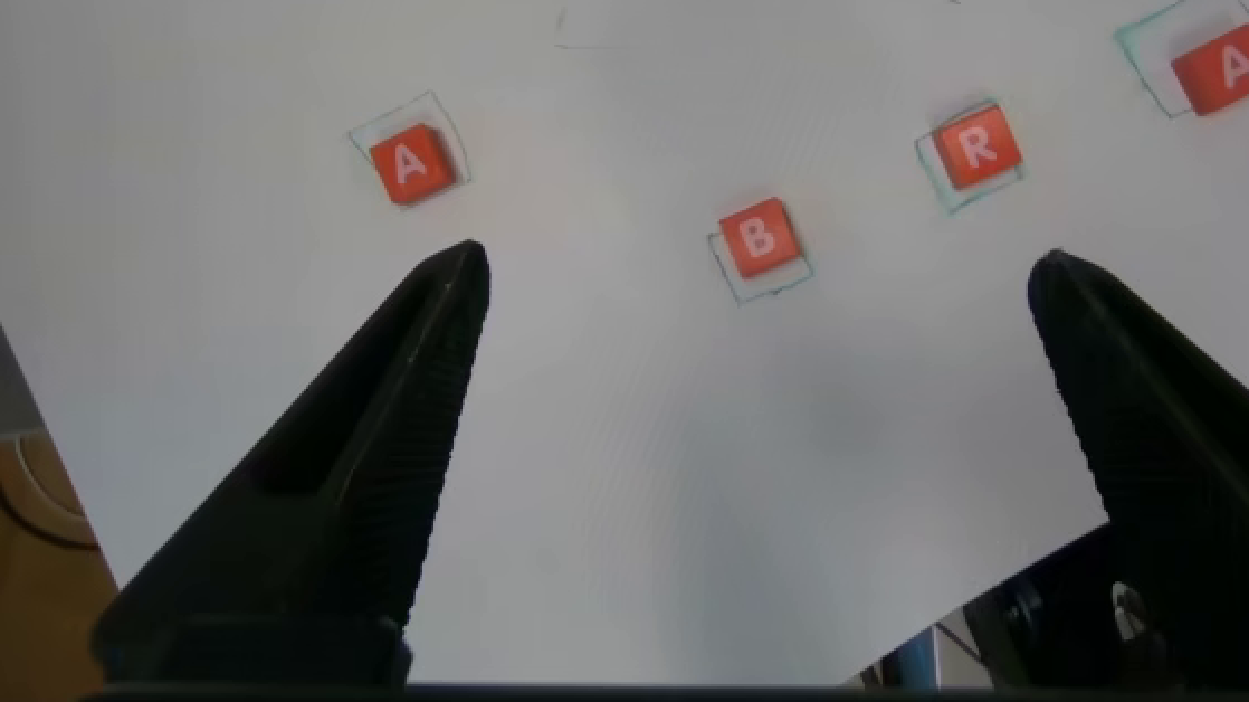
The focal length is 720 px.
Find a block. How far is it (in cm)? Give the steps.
Location: (1225, 68)
Edges: (1209, 41), (1239, 98)
Size in pixels = sqrt((1239 - 1209)**2 + (98 - 41)**2) = 64 px
Physical size ~ 2.9 cm
Distance from the camera = focal length * physical size / size in pixels = 720 * 2.9 / 64 = 32.6 cm
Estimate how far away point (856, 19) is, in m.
0.345
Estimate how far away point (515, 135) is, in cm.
35.7
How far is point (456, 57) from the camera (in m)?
0.358
